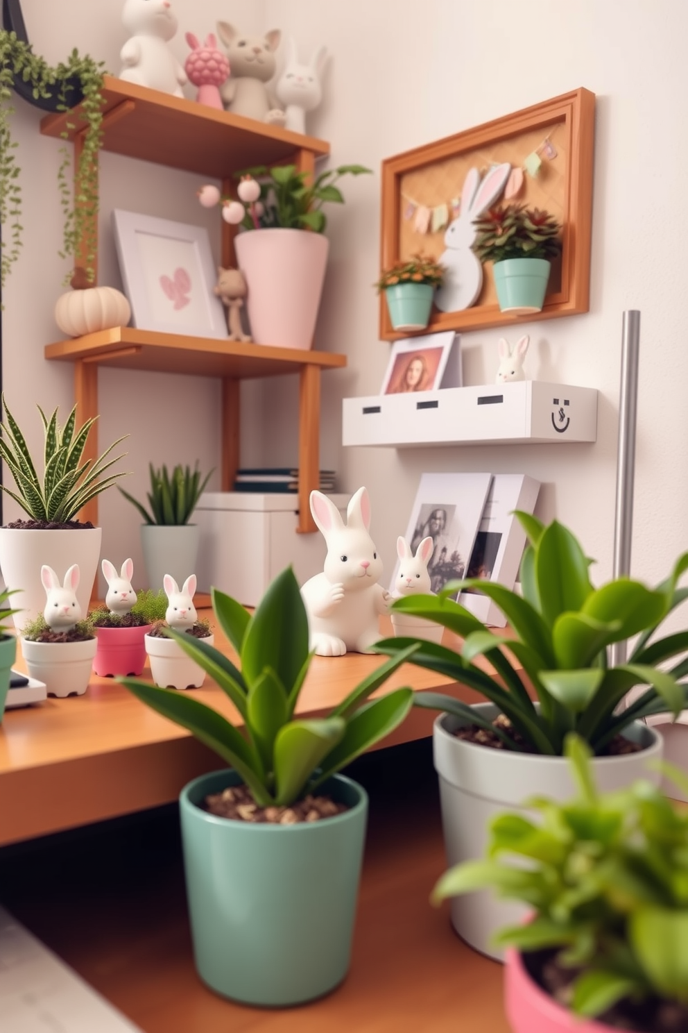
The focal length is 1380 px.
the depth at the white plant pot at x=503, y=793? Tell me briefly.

Somewhere near 95 cm.

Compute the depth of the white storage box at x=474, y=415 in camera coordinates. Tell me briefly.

About 146 cm from the camera.

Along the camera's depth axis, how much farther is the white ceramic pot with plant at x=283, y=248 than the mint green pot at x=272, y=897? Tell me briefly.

Close to 75 cm.

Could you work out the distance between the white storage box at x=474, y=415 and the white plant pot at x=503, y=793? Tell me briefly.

Roughly 60 cm.

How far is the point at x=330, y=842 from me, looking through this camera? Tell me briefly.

92 cm or so.

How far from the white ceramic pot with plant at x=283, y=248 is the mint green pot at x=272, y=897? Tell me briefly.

They're about 94 cm apart.

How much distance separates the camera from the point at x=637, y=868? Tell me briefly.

Roughly 78 cm.

